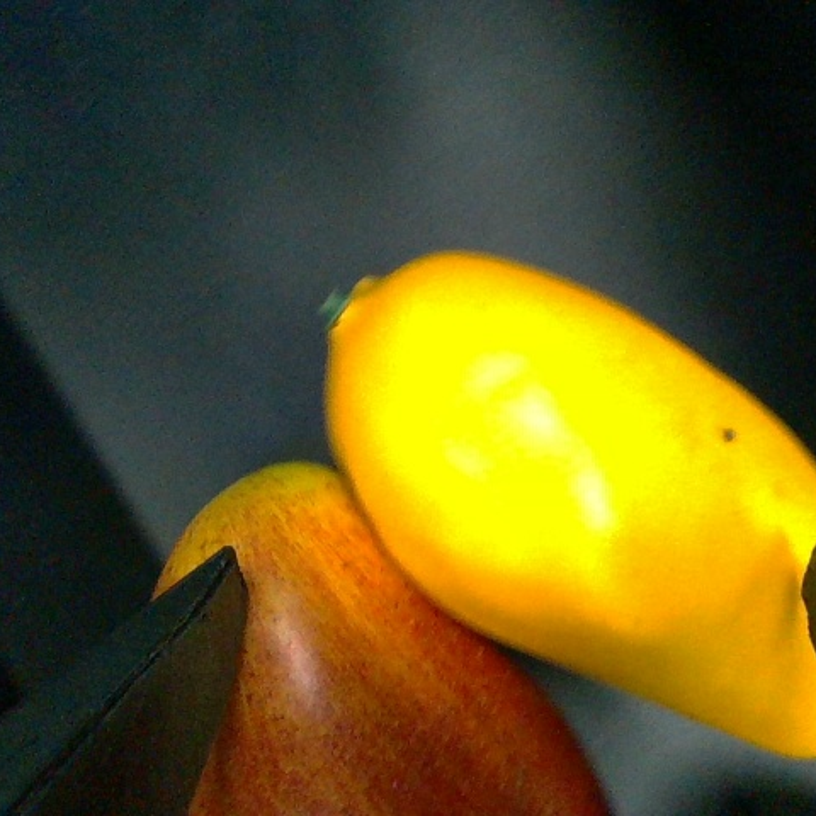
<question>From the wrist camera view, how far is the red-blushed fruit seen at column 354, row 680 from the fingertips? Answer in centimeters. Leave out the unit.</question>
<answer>2.7</answer>
